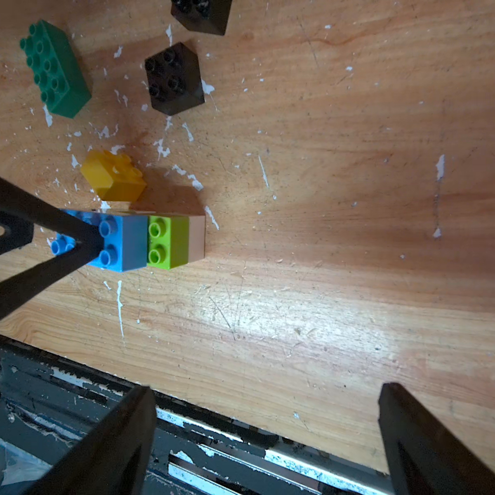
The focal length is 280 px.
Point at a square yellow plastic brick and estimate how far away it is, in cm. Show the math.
Pixel: (114, 177)
Edges: (94, 190), (131, 161)
Size in the image = √((131 - 94)² + (190 - 161)²) = 47 px
Actual size ≈ 3.5 cm
Depth = focal length · actual size / size in the image = 280 · 3.5 / 47 = 20.9 cm
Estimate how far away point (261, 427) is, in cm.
21.0
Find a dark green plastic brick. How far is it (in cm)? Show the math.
Pixel: (58, 78)
Edges: (34, 78), (76, 61)
Size in the image = √((76 - 34)² + (78 - 61)²) = 45 px
Actual size ≈ 3.7 cm
Depth = focal length · actual size / size in the image = 280 · 3.7 / 45 = 23.0 cm
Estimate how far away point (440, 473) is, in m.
0.065
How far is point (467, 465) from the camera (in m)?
0.061
